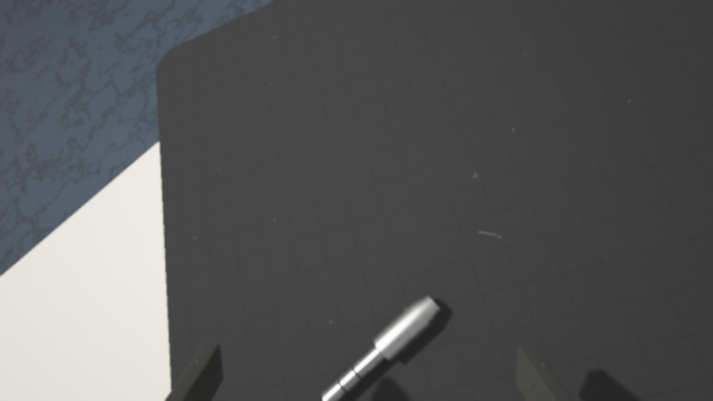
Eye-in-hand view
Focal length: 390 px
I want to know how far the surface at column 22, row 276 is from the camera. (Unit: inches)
8.9 in, roughly.
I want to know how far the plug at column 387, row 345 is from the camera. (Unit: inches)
5.7 in, roughly.
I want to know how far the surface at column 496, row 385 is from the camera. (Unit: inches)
5.5 in, roughly.
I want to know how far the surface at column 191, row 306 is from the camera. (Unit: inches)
7.3 in, roughly.
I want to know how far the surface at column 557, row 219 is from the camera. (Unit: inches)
5.9 in, roughly.
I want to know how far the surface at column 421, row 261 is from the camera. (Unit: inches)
6.3 in, roughly.
